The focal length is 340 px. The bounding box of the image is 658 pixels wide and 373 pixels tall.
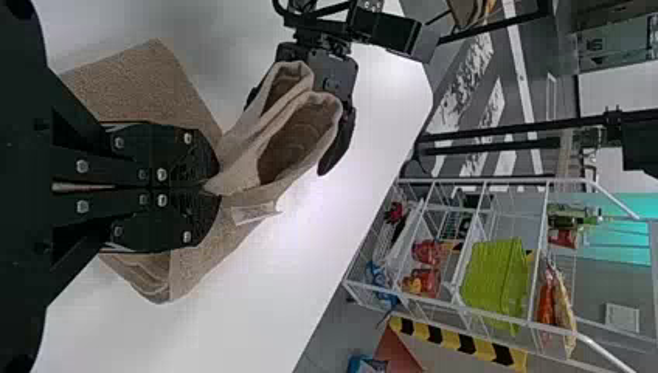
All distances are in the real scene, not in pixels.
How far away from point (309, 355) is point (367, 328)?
0.482m

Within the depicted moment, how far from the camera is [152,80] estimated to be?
0.339 m

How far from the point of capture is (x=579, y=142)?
9298 mm

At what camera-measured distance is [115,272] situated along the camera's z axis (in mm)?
320

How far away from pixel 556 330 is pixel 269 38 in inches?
49.36

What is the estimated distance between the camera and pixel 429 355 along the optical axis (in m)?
2.255

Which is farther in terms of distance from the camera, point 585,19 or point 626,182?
point 585,19

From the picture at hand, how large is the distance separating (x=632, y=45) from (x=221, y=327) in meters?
10.626

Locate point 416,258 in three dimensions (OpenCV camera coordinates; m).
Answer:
(0.398, 0.355, 1.626)

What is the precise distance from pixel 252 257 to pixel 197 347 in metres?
0.118

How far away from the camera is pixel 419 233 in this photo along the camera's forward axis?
229.8 cm

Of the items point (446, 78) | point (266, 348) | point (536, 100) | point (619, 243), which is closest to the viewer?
point (266, 348)

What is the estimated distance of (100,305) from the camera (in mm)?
312

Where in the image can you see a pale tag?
[256, 212]

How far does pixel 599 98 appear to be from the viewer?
322.74 inches

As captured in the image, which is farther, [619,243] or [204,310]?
[619,243]

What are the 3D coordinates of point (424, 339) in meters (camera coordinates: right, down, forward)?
(0.554, 0.947, 2.057)

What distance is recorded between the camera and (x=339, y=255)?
1.861 feet
